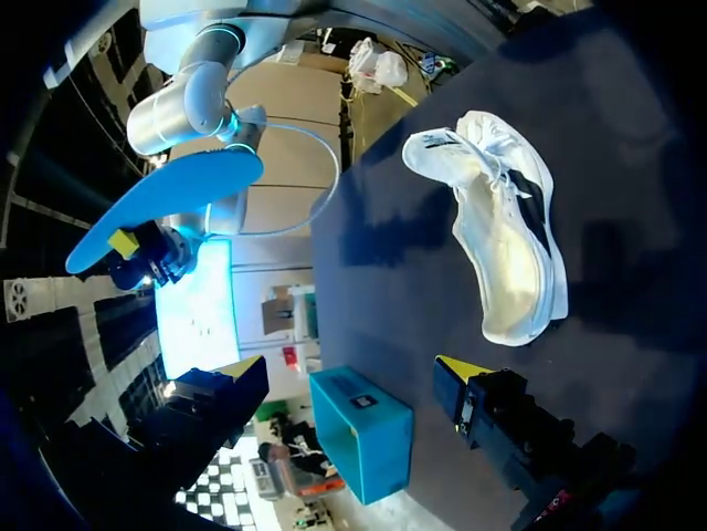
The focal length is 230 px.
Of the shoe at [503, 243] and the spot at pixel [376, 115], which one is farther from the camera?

I think the spot at pixel [376, 115].

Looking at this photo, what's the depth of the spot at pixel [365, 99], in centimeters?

Somewhere near 196.4 centimeters.

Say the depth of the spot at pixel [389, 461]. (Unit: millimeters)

I'd say 410 millimeters.

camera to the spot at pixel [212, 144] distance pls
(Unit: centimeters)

Depth: 170.2 centimeters.

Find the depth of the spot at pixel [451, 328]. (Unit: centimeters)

Maybe 35.9 centimeters.

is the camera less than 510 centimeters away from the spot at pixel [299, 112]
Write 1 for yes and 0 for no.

1

